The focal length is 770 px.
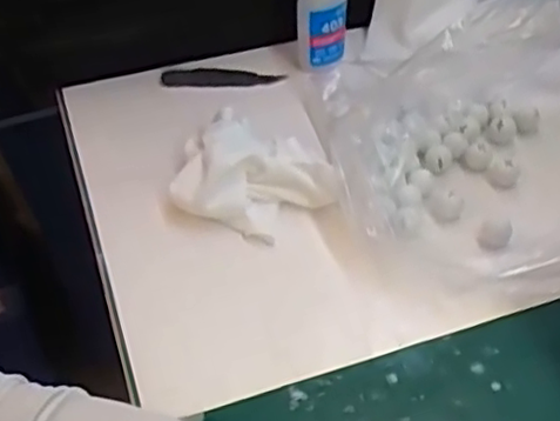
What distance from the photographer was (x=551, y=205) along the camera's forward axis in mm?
451

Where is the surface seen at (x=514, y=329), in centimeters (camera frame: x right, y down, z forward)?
(12.2, 6.2, 39.0)

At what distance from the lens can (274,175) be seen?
1.453 ft

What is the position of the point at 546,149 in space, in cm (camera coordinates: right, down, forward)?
(17.1, -3.8, 48.9)

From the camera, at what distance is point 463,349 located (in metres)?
0.382

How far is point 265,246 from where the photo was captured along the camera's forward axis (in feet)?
1.422

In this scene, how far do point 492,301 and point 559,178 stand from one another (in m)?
0.121

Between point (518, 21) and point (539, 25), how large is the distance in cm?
1.3

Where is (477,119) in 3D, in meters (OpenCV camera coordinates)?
(0.127, -0.057, 0.491)

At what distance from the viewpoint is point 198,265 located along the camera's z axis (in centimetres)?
43.4

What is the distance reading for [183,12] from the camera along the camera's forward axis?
1.654 feet

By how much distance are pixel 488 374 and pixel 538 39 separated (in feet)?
0.596

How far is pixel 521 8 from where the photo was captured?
41.1 cm

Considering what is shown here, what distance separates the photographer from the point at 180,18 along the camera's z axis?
1.668ft

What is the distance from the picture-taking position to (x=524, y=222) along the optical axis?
1.417 ft

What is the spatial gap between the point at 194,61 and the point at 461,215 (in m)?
0.227
